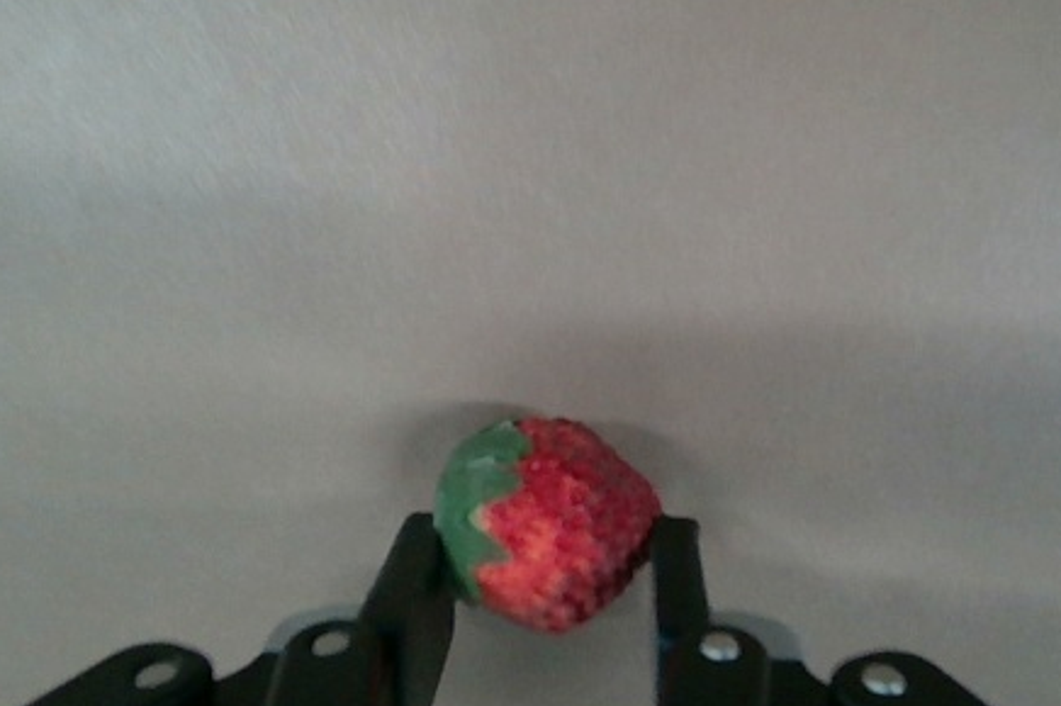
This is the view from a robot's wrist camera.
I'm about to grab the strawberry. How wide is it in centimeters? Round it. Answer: 3
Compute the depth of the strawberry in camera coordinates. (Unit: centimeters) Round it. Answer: 14
